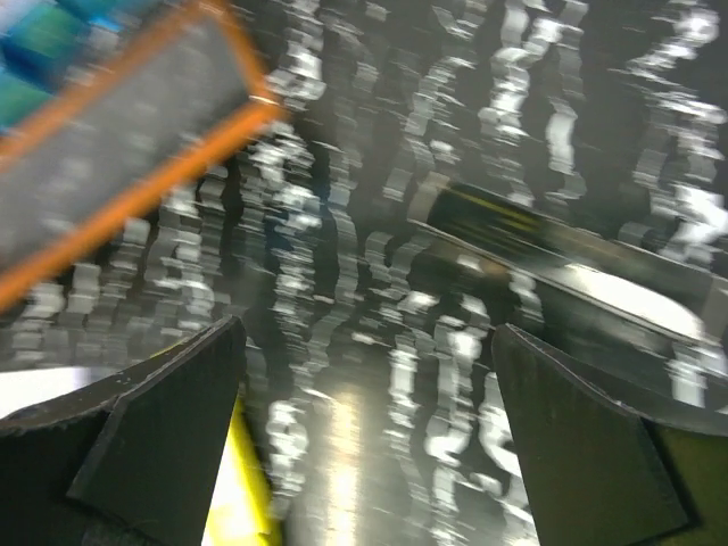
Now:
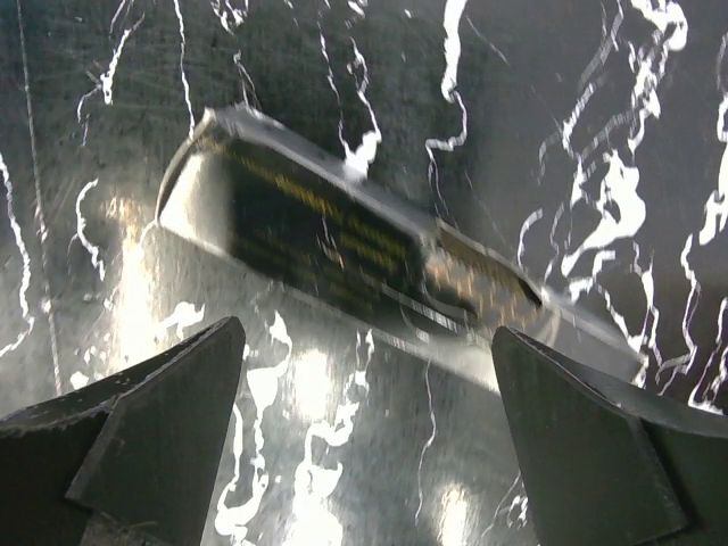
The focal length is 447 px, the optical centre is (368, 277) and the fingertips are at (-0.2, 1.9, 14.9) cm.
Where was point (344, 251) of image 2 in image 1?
[501, 225]
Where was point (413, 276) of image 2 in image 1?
[542, 233]
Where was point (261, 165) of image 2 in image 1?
[462, 192]
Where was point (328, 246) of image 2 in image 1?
[492, 224]
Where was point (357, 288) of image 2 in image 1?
[508, 245]
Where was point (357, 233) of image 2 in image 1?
[509, 216]
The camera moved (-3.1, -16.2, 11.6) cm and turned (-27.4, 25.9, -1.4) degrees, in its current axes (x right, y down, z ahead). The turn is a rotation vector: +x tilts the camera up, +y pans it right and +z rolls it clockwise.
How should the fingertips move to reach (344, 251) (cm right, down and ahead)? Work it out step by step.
Match in image 1: (501, 225)
Lens distortion: small
Without the rotation = (501, 225) rotated by (27.4, -25.9, 1.4) degrees = (300, -21)
Parallax in y = -21 − 251 = -272 px
Pixels from centre = -21 − 277 = -298 px
Depth = (focal length × move down − pixels from centre × move ahead) / parallax = (447 × (-16.2) − (-298) × 11.6) / (-272) = (-7241.4 − (-3456.8)) / (-272) = -3784.6 / (-272) = 13.9 cm
Right of the camera = (x − centre x) × depth / focal length = (344 − 368) × 13.9 / 447 = -0.7 cm
Down from the camera = (y − centre y) × depth / focal length = (251 − 277) × 13.9 / 447 = -0.8 cm
From the fingertips = (right, down, depth) − fingertips = (-0.7, -0.8, 13.9) − (-0.2, 1.9, 14.9) = (-0.5, -2.7, -1.0) cm
Would the fingertips close on that exact spot? no
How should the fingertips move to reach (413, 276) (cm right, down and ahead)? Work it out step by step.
Match in image 1: (542, 233)
Lens distortion: small
Without the rotation = (542, 233) rotated by (27.4, -25.9, 1.4) degrees = (343, -1)
Parallax in y = -1 − 276 = -277 px
Pixels from centre = -1 − 277 = -278 px
Depth = (focal length × move down − pixels from centre × move ahead) / parallax = (447 × (-16.2) − (-278) × 11.6) / (-277) = (-7241.4 − (-3224.8)) / (-277) = -4016.6 / (-277) = 14.5 cm
Right of the camera = (x − centre x) × depth / focal length = (413 − 368) × 14.5 / 447 = 1.5 cm
Down from the camera = (y − centre y) × depth / focal length = (276 − 277) × 14.5 / 447 = 0.0 cm
From the fingertips = (right, down, depth) − fingertips = (1.5, 0.0, 14.5) − (-0.2, 1.9, 14.9) = (1.7, -1.9, -0.4) cm
Would the fingertips close on that exact spot? maybe
